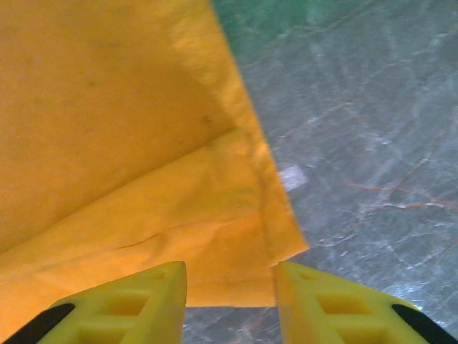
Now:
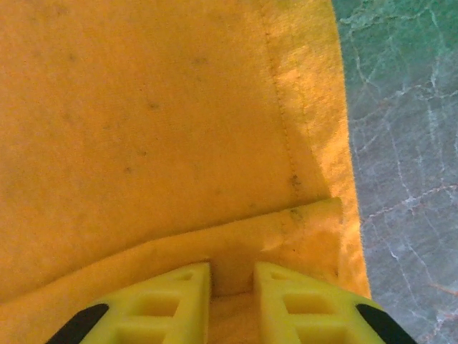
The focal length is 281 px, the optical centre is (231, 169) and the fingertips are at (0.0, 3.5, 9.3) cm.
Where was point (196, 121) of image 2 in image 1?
[124, 88]
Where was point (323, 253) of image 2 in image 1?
[241, 172]
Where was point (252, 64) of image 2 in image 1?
[152, 40]
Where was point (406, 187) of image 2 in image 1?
[306, 110]
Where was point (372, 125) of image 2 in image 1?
[266, 66]
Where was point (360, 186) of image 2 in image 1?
[264, 115]
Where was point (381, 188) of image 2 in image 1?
[285, 114]
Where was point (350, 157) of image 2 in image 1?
[247, 94]
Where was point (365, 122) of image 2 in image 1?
[259, 65]
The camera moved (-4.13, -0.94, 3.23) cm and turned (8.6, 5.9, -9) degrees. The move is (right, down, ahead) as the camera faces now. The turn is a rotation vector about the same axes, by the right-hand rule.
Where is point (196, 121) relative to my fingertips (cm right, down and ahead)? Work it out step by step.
Match in image 1: (124, 88)
Lens distortion: small
Without the rotation = (124, 88) rotated by (-8.6, -5.9, 9) degrees = (105, 112)
Parallax in x = 105 - 196 = -91 px
Pixels from centre = 105 - 231 = -126 px
Depth = (focal length · move right - pixels from centre · move ahead) / parallax = (281 · (-4.13) - (-126) · 3.23) / (-91) = (-1160.53 - (-406.98)) / (-91) = -753.55 / (-91) = 8.3 cm
Right of the camera = (x - centre x) · depth / focal length = (196 - 231) · 8.3 / 281 = -1.0 cm
Down from the camera = (y - centre y) · depth / focal length = (121 - 169) · 8.3 / 281 = -1.4 cm
From the fingertips = (right, down, depth) - fingertips = (-1.0, -1.4, 8.3) - (0.0, 3.5, 9.3) = (-1.0, -4.9, -1.0) cm
If I closed now, would that point be between the fingertips? no
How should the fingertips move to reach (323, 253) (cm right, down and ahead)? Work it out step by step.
Match in image 1: (241, 172)
Lens distortion: small
Without the rotation = (241, 172) rotated by (-8.6, -5.9, 9) degrees = (208, 214)
Parallax in x = 208 - 323 = -115 px
Pixels from centre = 208 - 231 = -23 px
Depth = (focal length · move right - pixels from centre · move ahead) / parallax = (281 · (-4.13) - (-23) · 3.23) / (-115) = (-1160.53 - (-74.29)) / (-115) = -1086.24 / (-115) = 9.4 cm
Right of the camera = (x - centre x) · depth / focal length = (323 - 231) · 9.4 / 281 = 3.1 cm
Down from the camera = (y - centre y) · depth / focal length = (253 - 169) · 9.4 / 281 = 2.8 cm
From the fingertips = (right, down, depth) - fingertips = (3.1, 2.8, 9.4) - (0.0, 3.5, 9.3) = (3.1, -0.7, 0.1) cm
If I closed now, would that point be between the fingertips? maybe
